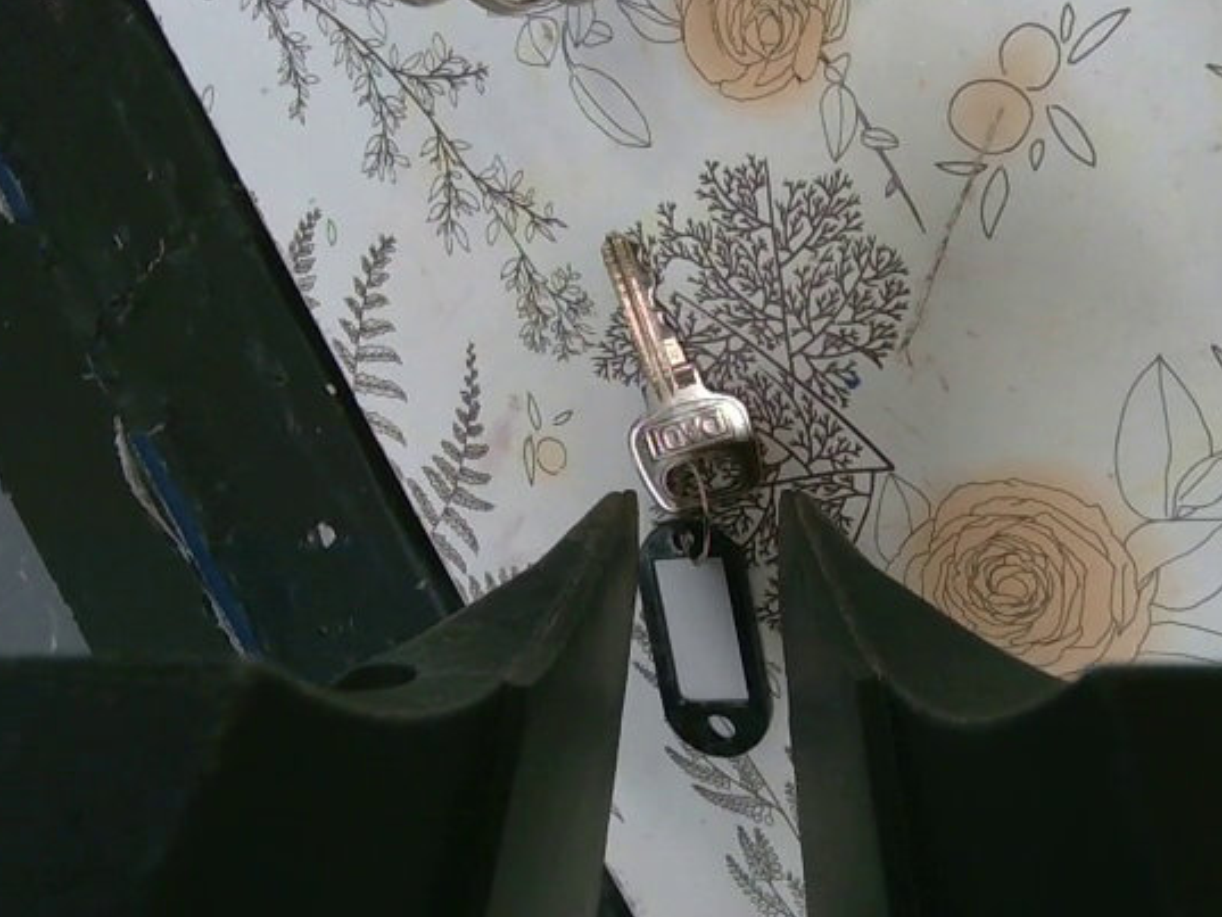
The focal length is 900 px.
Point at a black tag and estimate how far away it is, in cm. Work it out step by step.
Pixel: (699, 615)
Edges: (682, 520), (726, 757)
Apparent size = √((726 - 682)² + (757 - 520)²) = 241 px
Physical size ≈ 4.9 cm
Depth = focal length × physical size / apparent size = 900 × 4.9 / 241 = 18.3 cm
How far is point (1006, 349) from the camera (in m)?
0.14
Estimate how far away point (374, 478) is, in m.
0.20
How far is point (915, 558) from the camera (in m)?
0.16
